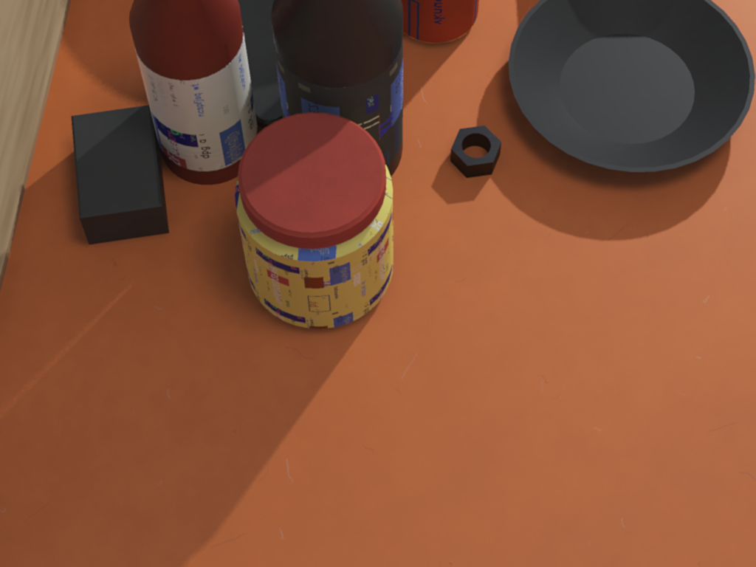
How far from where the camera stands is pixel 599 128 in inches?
35.08

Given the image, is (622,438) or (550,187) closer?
(622,438)

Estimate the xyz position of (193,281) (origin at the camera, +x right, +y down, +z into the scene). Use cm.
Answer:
(-10.3, -0.1, 85.1)

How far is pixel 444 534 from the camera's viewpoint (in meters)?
0.779

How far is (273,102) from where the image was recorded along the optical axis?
89.7 cm

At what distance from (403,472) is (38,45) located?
0.351 metres

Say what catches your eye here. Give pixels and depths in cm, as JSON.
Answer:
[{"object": "jar", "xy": [316, 219], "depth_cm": 75.1}, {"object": "nut", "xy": [479, 140], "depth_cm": 88.5}]

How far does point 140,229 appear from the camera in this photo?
85.6 cm

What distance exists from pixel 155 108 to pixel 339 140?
119 mm

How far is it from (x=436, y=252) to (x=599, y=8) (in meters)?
0.191

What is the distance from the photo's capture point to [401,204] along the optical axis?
2.864 feet

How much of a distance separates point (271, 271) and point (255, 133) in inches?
4.81

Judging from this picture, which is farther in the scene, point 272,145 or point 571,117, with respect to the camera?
point 571,117

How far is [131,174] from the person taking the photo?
0.847m

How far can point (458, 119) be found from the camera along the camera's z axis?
0.900m

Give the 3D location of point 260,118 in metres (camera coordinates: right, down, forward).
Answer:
(-0.069, -0.097, 0.893)

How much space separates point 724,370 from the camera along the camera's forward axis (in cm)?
82.1

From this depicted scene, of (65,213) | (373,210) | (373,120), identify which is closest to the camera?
(373,210)
